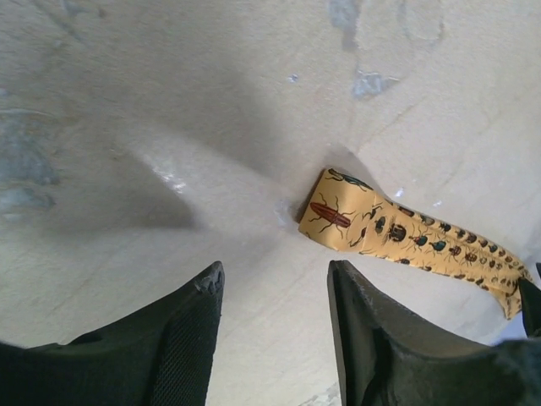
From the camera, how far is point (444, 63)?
Its depth is about 17.8 centimetres.
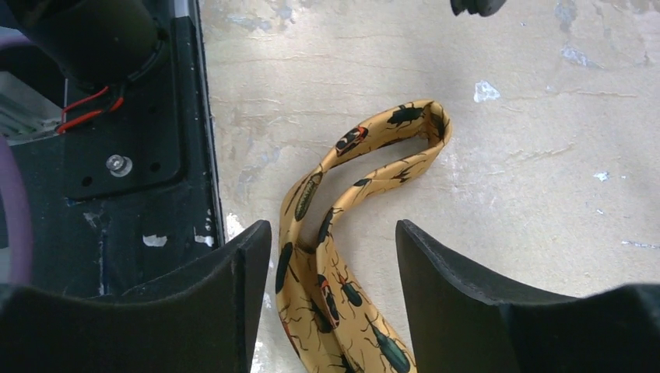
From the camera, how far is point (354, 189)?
Its depth is about 17.4 centimetres.
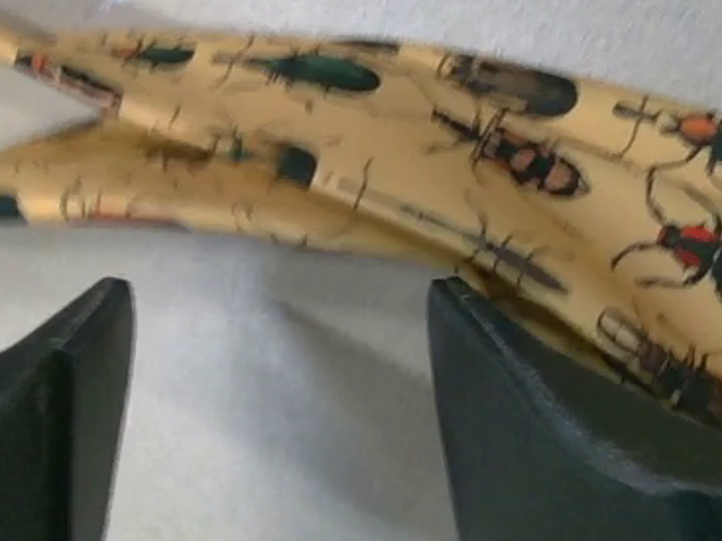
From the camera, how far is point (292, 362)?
Its depth is about 16.8 centimetres.
